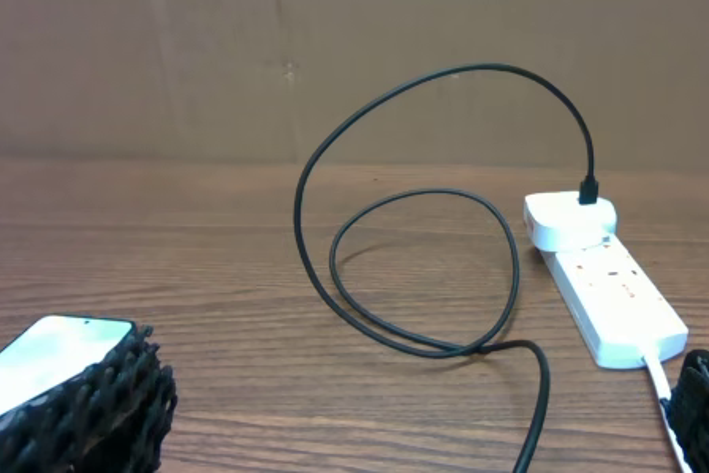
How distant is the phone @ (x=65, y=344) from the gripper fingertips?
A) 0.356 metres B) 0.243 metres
A) 0.356 metres
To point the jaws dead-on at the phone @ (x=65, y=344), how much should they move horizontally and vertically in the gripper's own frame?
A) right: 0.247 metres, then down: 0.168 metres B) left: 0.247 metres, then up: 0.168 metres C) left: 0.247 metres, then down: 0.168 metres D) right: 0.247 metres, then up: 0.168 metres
C) left: 0.247 metres, then down: 0.168 metres
